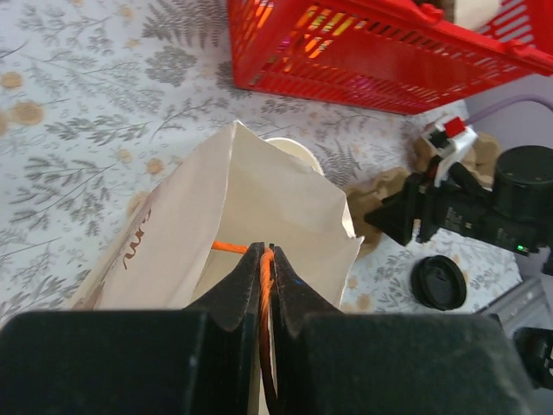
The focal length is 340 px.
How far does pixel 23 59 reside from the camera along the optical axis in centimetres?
37.4

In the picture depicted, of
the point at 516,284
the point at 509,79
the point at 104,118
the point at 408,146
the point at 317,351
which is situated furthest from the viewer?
the point at 516,284

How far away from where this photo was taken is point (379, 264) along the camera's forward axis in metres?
0.56

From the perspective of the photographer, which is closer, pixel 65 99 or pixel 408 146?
pixel 65 99

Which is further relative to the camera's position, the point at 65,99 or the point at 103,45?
the point at 103,45

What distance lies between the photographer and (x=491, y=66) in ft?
1.47

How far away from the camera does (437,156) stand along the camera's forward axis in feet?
1.41

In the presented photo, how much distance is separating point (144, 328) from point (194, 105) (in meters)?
0.46

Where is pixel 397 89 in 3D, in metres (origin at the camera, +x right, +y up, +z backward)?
(0.197, 0.186, -0.517)

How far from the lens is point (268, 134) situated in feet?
1.65

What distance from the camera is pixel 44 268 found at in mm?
349

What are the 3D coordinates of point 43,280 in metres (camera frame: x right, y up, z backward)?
(-0.234, -0.072, -0.347)

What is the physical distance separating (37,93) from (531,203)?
532 mm

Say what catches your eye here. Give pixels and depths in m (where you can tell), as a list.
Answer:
- red basket (364, 52): 0.401 m
- paper bag (286, 198)
- loose black lid (438, 283): 0.579 m

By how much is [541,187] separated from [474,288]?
42.3 centimetres

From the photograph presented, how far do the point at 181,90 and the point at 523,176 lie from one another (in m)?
0.40

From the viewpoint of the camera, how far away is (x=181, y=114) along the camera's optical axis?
447 millimetres

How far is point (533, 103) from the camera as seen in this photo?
27.21 inches
